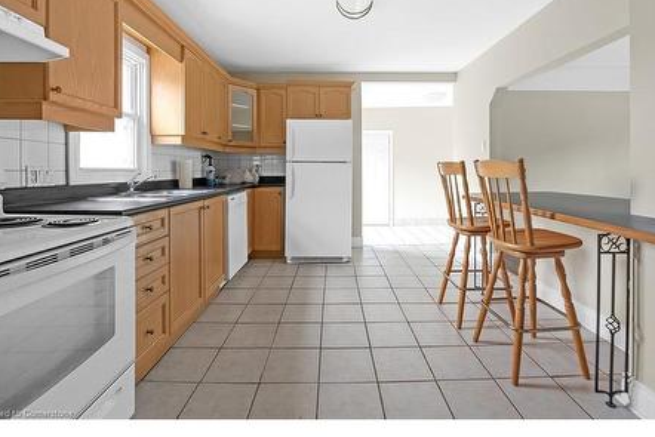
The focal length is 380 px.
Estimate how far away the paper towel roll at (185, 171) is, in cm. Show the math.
Opposite edges: (184, 158), (185, 189)
True span: about 31.0 cm
Span in the image = sqrt((185 - 184)^2 + (189 - 158)^2) = 31 px
Distance from the camera = focal length * true span / span in the image = 380 * 31.0 / 31 = 380.0 cm
